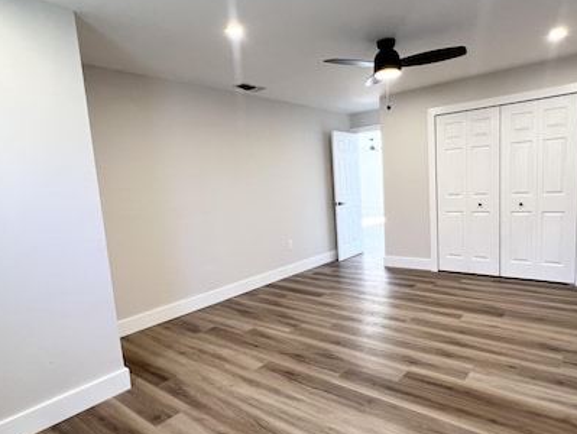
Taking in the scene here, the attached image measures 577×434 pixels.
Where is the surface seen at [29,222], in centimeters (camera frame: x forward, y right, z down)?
(235, -151, 4)

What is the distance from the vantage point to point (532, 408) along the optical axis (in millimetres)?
2074

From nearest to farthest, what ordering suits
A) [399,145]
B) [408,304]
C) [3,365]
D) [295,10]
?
[3,365] → [295,10] → [408,304] → [399,145]

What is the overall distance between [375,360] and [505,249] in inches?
110

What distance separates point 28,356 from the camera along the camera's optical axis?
235cm

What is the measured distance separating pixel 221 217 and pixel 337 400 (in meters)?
2.84

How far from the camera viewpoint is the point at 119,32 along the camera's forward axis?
2.96 meters

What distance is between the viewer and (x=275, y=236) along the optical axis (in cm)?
541

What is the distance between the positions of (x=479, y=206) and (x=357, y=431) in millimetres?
3606

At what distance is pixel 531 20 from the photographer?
2.91 m

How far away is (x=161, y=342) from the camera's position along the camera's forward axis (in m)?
3.54

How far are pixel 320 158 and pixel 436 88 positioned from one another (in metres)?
2.02

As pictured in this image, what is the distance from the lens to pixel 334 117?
6.46 m

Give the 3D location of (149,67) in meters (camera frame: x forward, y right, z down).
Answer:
(3.76, -1.28, -1.40)

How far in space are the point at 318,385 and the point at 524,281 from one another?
326 centimetres

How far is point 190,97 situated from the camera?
4396 millimetres

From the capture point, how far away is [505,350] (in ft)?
9.07

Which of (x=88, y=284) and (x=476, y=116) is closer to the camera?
(x=88, y=284)

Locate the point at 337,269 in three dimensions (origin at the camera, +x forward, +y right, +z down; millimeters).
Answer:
(5757, 784, 822)

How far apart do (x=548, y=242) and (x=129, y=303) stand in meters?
4.67

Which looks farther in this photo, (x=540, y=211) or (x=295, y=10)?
(x=540, y=211)

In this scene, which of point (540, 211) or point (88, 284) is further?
point (540, 211)

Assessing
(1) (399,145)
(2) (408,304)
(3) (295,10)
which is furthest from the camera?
(1) (399,145)
